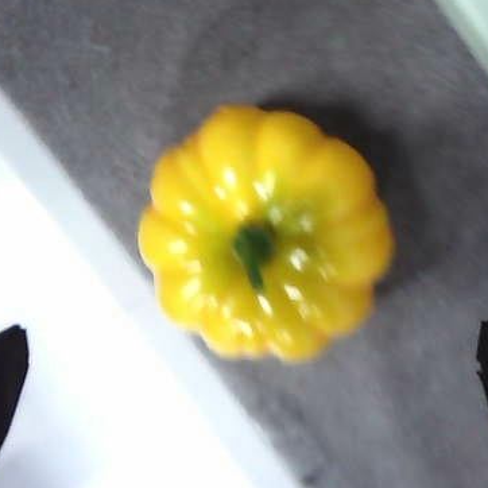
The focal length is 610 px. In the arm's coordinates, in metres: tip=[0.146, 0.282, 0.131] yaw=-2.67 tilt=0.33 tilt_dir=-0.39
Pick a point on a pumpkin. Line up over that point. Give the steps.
Pumpkin: at (267, 232)
Spot straight below the gripper: (295, 278)
Gap right in the image: about -0.009 m
Gap up in the image: about 0.013 m
Image right, in the arm's axes = (cos(yaw), sin(yaw)) = (cos(-2.67), sin(-2.67)) = (-0.891, -0.454)
Image up, in the arm's axes = (-sin(yaw), cos(yaw)) = (0.454, -0.891)
Move = gap right * image right + gap up * image up = -0.009 * (-0.891, -0.454) + 0.013 * (0.454, -0.891) = (0.014, -0.007) m
New position = tip + move = (0.146, 0.282) + (0.014, -0.007) = (0.160, 0.275) m
Length of the move = sqrt(0.014^2 + (-0.007)^2) = 0.016 m
Lined up already (within 0.02 m)? 0.016 < 0.02, so yes
